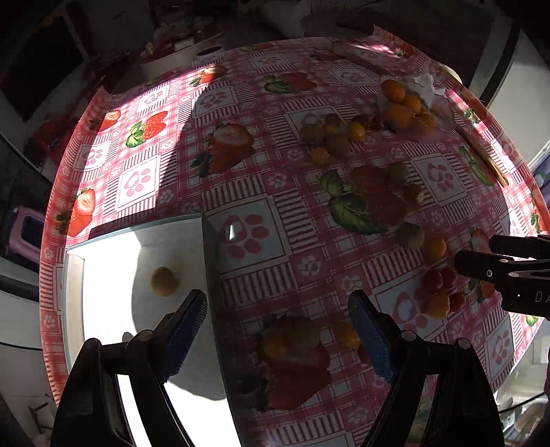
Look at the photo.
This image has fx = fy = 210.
- the surface at [106, 206] distance from the surface at [242, 230]: 21.3 cm
- camera range to the surface at [219, 122]: 25.5 cm
- the surface at [297, 88] vs the surface at [437, 255] closest: the surface at [437, 255]
- closer: the surface at [281, 133] or the surface at [309, 407]: the surface at [309, 407]
- lens-to-surface at [242, 230] distance: 19.7 cm
